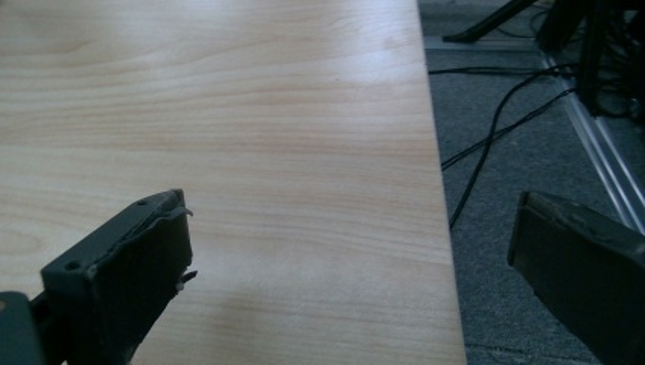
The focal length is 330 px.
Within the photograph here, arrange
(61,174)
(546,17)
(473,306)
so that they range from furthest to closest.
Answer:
(546,17), (473,306), (61,174)

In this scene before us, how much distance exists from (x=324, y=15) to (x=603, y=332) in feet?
0.657

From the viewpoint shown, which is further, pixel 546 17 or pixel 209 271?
pixel 546 17

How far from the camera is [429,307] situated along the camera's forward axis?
10.2cm

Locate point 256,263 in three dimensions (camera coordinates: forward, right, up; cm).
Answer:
(11.3, -2.2, -2.8)

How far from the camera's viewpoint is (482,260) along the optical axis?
30.13 inches

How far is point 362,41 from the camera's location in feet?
0.612

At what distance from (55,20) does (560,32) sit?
1.429 m

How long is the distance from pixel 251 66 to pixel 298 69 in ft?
0.086

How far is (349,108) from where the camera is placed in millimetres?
156

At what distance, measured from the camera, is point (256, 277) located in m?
0.111

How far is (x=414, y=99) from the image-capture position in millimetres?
157

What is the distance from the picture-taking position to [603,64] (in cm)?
107.7

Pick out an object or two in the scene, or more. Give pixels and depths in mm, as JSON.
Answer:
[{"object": "grey floor", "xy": [517, 152], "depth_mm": 933}]

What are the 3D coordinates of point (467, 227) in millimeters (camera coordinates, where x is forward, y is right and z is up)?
(816, 361, -112)

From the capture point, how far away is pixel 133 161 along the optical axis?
0.468ft

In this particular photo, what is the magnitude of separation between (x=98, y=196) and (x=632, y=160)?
1.205 metres

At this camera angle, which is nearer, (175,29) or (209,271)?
(209,271)
